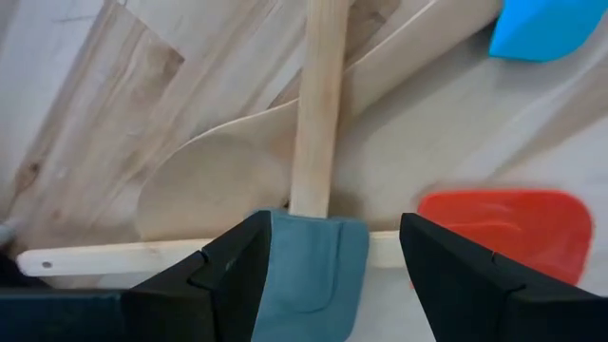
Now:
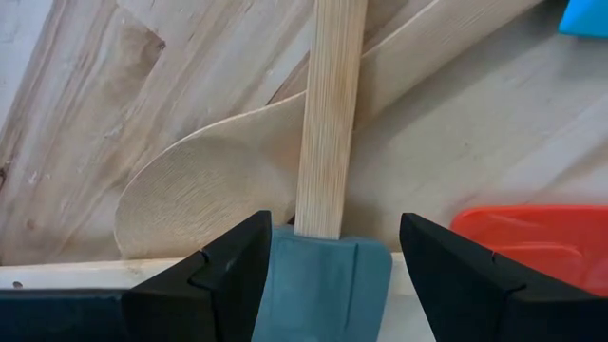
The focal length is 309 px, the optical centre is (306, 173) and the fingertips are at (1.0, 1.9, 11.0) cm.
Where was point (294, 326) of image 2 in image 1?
[288, 295]
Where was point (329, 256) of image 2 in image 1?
[317, 231]
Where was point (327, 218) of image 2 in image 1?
[316, 201]
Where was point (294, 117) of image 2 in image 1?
[290, 118]
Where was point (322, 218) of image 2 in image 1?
[312, 201]
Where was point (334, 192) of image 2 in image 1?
[322, 180]
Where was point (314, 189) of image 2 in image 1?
[306, 178]
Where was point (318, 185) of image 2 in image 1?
[309, 174]
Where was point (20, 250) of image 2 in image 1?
[46, 236]
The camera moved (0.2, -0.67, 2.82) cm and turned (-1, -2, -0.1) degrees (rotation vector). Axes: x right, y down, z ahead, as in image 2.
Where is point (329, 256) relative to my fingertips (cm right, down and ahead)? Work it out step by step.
In image 1: (317, 231)
Lens distortion: small
Corrected for the turn = (317, 231) rotated by (1, 2, 0.1) degrees = (328, 226)
Shift in y = 226 - 256 = -30 px
Pixels from centre = 226 - 173 = 53 px
Depth = (focal length * move down - pixels from centre * move ahead) / shift = (309 * (-0.67) - 53 * 2.82) / (-30) = (-207.03 - 149.46) / (-30) = -356.49 / (-30) = 11.9 cm
Right of the camera = (x - centre x) * depth / focal length = (329 - 306) * 11.9 / 309 = 0.9 cm
Down from the camera = (y - centre y) * depth / focal length = (256 - 173) * 11.9 / 309 = 3.2 cm
From the fingertips = (right, down, depth) - fingertips = (0.9, 3.2, 11.9) - (1.0, 1.9, 11.0) = (-0.1, 1.3, 0.9) cm
Between the fingers? maybe
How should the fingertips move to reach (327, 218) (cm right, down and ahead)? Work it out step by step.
In image 1: (316, 201)
Lens distortion: small
Corrected for the turn = (316, 201) rotated by (1, 2, 0.1) degrees = (327, 196)
Shift in y = 196 - 218 = -22 px
Pixels from centre = 196 - 173 = 23 px
Depth = (focal length * move down - pixels from centre * move ahead) / shift = (309 * (-0.67) - 23 * 2.82) / (-22) = (-207.03 - 64.86) / (-22) = -271.89 / (-22) = 12.4 cm
Right of the camera = (x - centre x) * depth / focal length = (327 - 306) * 12.4 / 309 = 0.8 cm
Down from the camera = (y - centre y) * depth / focal length = (218 - 173) * 12.4 / 309 = 1.8 cm
From the fingertips = (right, down, depth) - fingertips = (0.8, 1.8, 12.4) - (1.0, 1.9, 11.0) = (-0.2, -0.1, 1.4) cm
Between the fingers? maybe
